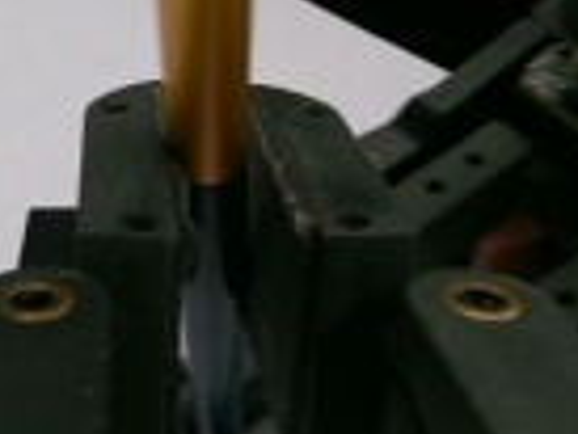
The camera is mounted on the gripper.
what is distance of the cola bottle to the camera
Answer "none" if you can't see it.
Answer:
none
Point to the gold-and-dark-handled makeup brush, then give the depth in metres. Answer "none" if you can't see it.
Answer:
(204, 56), 0.090 metres
